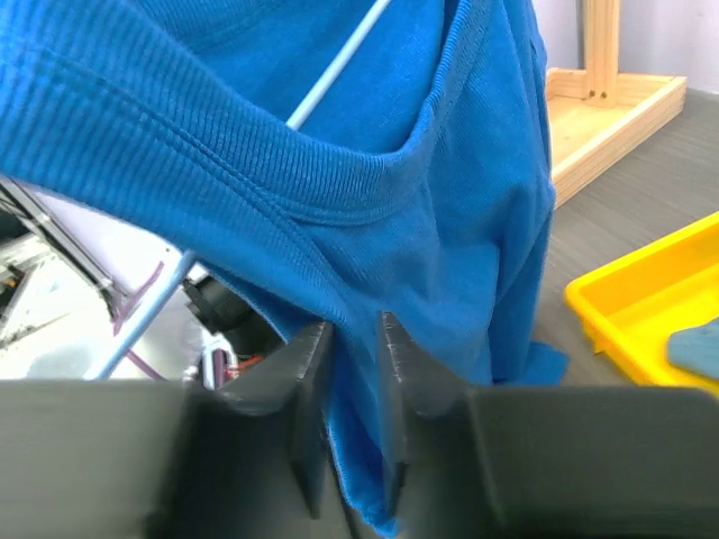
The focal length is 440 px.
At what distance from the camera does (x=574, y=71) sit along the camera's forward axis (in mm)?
768

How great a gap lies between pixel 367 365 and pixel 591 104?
80.1 centimetres

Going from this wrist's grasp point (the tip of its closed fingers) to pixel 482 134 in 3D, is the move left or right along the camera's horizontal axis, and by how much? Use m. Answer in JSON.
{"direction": "right", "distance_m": 0.056}

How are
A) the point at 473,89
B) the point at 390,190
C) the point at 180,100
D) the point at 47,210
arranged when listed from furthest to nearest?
the point at 47,210 > the point at 473,89 > the point at 390,190 > the point at 180,100

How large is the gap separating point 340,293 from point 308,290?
0.016 metres

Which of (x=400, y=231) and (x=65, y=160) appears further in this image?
(x=400, y=231)

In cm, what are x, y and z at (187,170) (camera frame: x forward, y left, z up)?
(10.3, 4.1, 2.3)

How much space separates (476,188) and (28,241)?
139.3 centimetres

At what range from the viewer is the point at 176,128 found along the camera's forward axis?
101 mm

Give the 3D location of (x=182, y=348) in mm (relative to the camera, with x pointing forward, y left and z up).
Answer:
(655, 267, -119)

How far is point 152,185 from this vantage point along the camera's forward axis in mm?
100

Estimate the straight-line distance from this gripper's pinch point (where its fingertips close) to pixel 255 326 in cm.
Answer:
43.5

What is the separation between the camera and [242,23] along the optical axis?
13.7cm

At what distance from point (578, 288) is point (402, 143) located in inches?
13.00

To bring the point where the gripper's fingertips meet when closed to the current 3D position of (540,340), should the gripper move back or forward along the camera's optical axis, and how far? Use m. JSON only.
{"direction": "forward", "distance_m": 0.311}

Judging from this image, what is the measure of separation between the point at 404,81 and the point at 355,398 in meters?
0.116

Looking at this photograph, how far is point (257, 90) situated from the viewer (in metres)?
0.144

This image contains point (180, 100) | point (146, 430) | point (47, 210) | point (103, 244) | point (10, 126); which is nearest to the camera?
point (146, 430)

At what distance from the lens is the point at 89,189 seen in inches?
3.60

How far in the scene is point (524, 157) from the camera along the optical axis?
20.6 centimetres

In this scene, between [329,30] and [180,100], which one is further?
[329,30]

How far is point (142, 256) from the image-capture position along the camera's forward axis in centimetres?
80.1

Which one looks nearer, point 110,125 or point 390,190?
point 110,125

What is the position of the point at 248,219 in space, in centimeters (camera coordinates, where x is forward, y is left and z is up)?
(11.8, 3.0, 1.3)

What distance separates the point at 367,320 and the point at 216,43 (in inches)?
3.90

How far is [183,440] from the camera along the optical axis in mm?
42

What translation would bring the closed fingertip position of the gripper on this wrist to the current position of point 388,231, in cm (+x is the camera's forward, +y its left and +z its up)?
(0.6, -1.2, 3.1)
